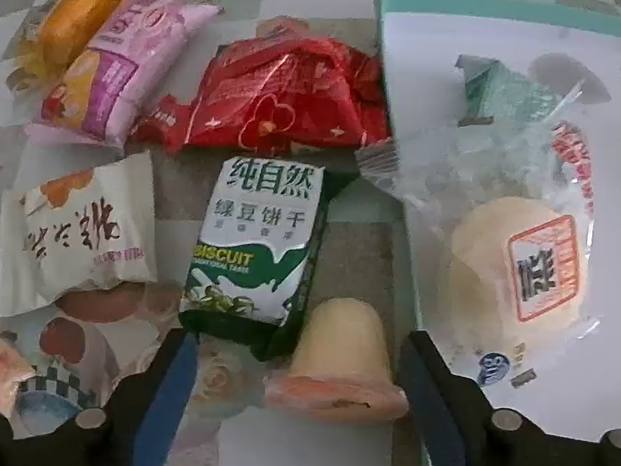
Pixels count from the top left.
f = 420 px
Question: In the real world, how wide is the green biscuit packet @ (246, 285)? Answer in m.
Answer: My estimate is 0.043 metres.

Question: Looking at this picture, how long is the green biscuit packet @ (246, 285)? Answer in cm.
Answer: About 7.0 centimetres.

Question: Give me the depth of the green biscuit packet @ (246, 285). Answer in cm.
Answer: Looks like 14.2 centimetres.

